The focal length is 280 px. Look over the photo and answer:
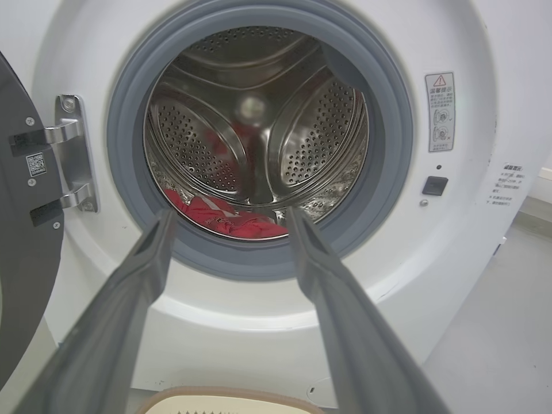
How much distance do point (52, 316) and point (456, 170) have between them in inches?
23.52

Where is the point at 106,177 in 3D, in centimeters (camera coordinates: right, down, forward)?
(-20.8, -3.5, 32.2)

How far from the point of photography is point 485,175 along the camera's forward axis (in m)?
0.325

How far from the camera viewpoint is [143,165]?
0.358 m

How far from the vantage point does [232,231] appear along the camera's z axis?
0.499 meters

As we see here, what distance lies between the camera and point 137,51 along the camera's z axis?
0.852ft

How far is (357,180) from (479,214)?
0.454 feet

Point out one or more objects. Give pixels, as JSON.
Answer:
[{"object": "clothes", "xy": [222, 216]}]

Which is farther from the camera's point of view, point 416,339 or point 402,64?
point 416,339

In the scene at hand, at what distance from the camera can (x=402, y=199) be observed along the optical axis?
1.177 ft

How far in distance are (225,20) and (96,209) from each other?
268 mm

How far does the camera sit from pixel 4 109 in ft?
0.665

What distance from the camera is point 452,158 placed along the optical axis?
0.334m

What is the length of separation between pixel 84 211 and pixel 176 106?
1.325ft

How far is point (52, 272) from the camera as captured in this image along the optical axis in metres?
0.287

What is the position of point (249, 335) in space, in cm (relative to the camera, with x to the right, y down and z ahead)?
(-4.2, 19.7, 43.5)

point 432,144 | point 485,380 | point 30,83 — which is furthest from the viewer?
point 485,380

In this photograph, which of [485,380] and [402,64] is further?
[485,380]
